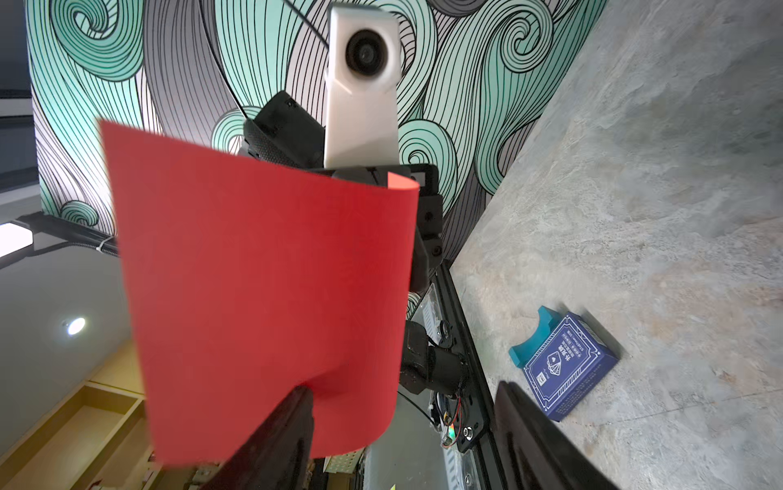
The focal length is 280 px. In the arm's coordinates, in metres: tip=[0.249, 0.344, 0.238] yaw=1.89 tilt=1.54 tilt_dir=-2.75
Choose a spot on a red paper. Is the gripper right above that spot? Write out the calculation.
Red paper: at (267, 254)
Going straight down, the gripper lands at: (400, 398)
Gap right in the picture: about 0.030 m, after correcting for the viewing angle (in raw pixels, the point is left of the landing spot)
Gap up in the picture: about 0.008 m
Picture right, in the arm's axes = (cos(yaw), sin(yaw)) = (cos(1.89), sin(1.89)) = (-0.314, 0.949)
Picture up, in the arm's axes = (-sin(yaw), cos(yaw)) = (-0.949, -0.314)
Move = gap right * picture right + gap up * picture up = 0.030 * (-0.314, 0.949) + 0.008 * (-0.949, -0.314) = (-0.017, 0.026) m
New position = tip + move = (0.249, 0.344) + (-0.017, 0.026) = (0.232, 0.370) m
Length of the move = sqrt((-0.017)^2 + 0.026^2) = 0.031 m
Lined up (within 0.02 m)? 0.031 >= 0.02, so no
